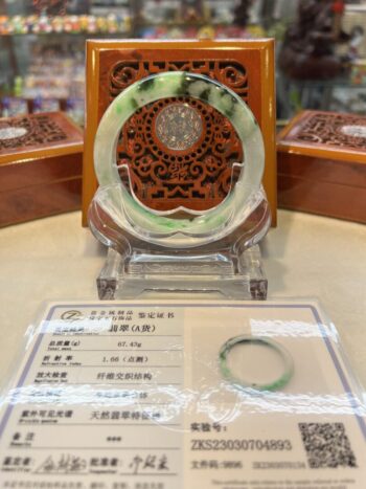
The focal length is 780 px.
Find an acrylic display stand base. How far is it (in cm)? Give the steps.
Position in the image: (183, 276)
Edge pixels: (97, 279), (265, 276)
Size in pixels = √((265 - 97)² + (279 - 276)²) = 168 px
Actual size ≈ 7.3 cm
Depth = focal length × actual size / size in pixels = 780 × 7.3 / 168 = 33.9 cm
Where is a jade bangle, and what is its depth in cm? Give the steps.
Position in the image: (174, 90)
Edge pixels: (103, 117), (255, 191)
Size in pixels = √((255 - 103)² + (191 - 117)²) = 169 px
Actual size ≈ 7.3 cm
Depth = focal length × actual size / size in pixels = 780 × 7.3 / 169 = 33.7 cm
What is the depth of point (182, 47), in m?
0.364
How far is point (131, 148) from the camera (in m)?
0.366
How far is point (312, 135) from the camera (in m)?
0.405
